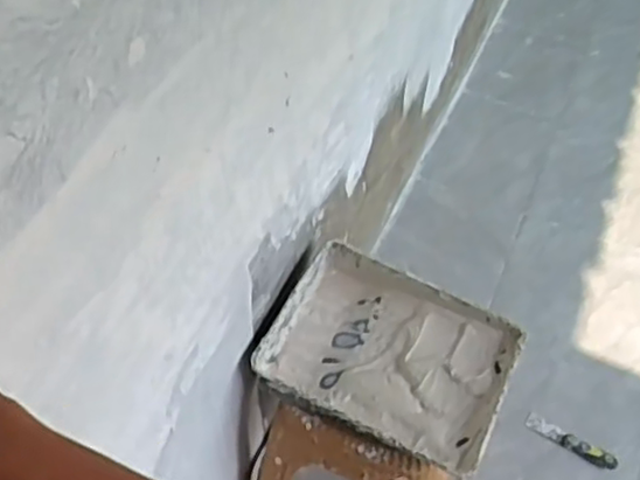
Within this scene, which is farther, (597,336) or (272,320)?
(597,336)

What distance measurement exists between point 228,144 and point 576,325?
120.4cm

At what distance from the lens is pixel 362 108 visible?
126.4 cm

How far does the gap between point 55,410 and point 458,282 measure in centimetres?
128.0

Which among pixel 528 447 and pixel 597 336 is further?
pixel 597 336

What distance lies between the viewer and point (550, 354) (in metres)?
1.70

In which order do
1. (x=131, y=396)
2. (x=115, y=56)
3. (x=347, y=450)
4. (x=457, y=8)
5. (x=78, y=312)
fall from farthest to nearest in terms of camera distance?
1. (x=457, y=8)
2. (x=347, y=450)
3. (x=131, y=396)
4. (x=78, y=312)
5. (x=115, y=56)

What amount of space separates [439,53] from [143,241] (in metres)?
1.19

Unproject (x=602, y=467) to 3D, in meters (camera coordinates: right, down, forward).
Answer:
(0.559, 0.451, 1.518)

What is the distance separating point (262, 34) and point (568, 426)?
1187 millimetres

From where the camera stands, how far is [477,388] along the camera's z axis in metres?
1.13

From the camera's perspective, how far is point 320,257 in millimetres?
1238

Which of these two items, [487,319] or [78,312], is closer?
[78,312]

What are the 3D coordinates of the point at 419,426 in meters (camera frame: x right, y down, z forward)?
(0.144, 0.270, 1.109)

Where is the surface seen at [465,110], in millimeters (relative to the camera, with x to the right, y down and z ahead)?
(399, -356, 2107)

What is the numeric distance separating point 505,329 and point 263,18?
669 millimetres

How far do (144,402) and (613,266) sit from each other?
1347 millimetres

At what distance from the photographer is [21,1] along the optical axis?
43.0 centimetres

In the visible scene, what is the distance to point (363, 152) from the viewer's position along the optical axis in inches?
53.18

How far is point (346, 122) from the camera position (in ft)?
3.90

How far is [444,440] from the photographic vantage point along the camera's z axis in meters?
1.10

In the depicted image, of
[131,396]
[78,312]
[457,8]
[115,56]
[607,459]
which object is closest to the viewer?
[115,56]

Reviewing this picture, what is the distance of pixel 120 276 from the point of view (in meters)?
0.67
